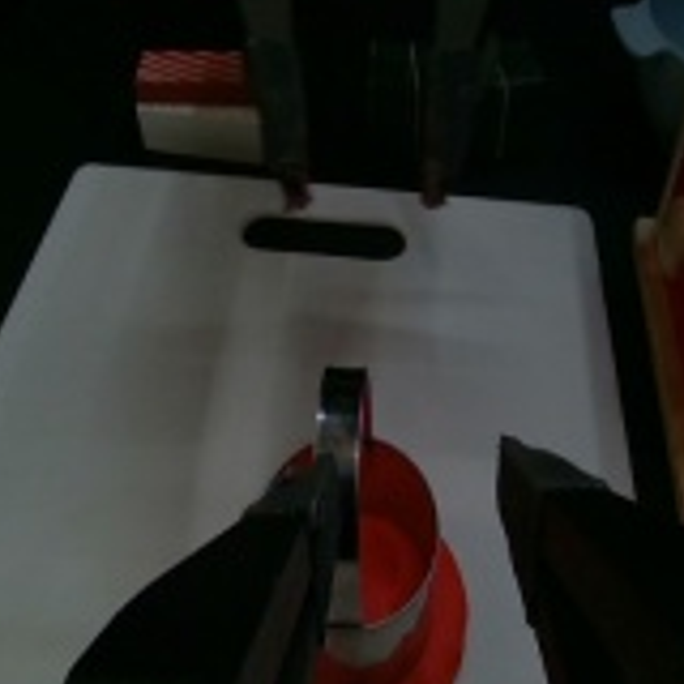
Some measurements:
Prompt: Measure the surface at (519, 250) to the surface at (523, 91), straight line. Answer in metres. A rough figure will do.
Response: about 0.08 metres

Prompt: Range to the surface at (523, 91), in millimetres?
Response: about 380 millimetres

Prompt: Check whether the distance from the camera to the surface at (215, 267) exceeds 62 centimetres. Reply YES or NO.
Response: NO

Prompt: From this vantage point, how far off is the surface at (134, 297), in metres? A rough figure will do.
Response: about 0.32 metres

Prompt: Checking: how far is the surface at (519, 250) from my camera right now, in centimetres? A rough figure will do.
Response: about 34 centimetres

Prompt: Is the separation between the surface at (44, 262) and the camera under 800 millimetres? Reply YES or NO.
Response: YES

